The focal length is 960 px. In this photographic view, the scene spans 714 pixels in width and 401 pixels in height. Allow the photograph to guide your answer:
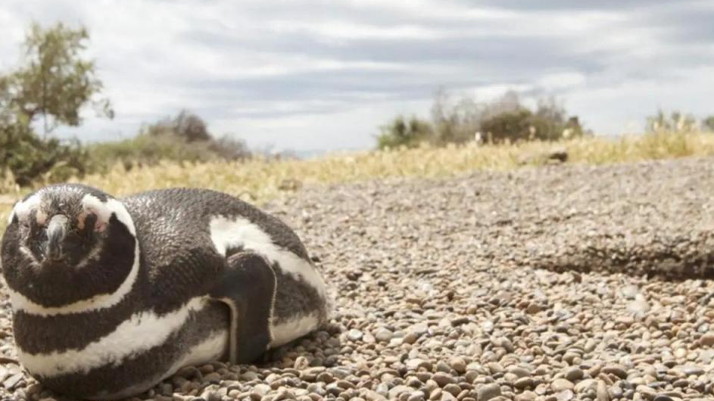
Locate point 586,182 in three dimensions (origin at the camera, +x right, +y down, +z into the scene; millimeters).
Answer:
(2298, -177, 9728)

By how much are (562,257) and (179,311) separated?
334 cm

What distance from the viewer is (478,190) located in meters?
9.50

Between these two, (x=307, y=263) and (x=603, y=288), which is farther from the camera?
(x=603, y=288)

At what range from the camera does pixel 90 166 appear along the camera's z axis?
14921 millimetres

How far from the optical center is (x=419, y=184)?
33.1 ft

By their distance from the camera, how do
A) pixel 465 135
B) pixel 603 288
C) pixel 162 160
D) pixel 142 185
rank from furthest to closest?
pixel 465 135
pixel 162 160
pixel 142 185
pixel 603 288

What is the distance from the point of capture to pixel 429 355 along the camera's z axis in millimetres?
4154

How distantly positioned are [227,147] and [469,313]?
1598 centimetres

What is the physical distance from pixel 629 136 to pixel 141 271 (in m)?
11.2

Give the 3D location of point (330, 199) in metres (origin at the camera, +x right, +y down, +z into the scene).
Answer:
(-0.26, -0.01, 9.30)

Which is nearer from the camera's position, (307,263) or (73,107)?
(307,263)

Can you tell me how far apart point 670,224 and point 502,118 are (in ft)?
41.6

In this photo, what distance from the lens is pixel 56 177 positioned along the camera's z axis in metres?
13.7

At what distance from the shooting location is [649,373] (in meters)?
3.92

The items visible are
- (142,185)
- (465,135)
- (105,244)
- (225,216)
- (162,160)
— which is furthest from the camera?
(465,135)

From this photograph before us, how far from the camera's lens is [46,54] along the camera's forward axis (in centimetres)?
1504

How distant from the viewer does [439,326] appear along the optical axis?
461 centimetres

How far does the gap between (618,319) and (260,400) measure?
2.04 metres

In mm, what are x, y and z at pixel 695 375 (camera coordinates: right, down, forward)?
(1364, 707, 3912)

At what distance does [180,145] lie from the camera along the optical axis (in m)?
18.6

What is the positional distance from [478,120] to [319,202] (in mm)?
11067

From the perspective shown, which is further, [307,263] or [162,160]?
[162,160]
